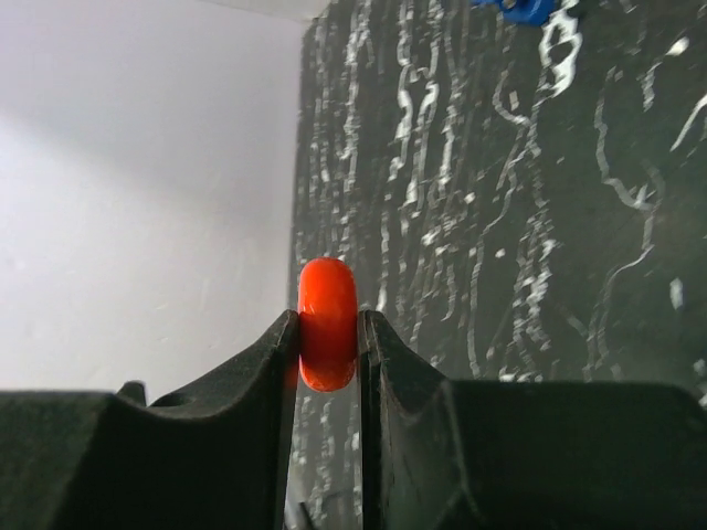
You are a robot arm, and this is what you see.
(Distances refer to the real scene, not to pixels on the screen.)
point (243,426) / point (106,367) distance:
77.4 cm
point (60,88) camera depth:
62.6 cm
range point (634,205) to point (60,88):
74.4 cm
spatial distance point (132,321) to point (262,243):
25.1 cm
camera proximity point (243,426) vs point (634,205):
point (243,426)
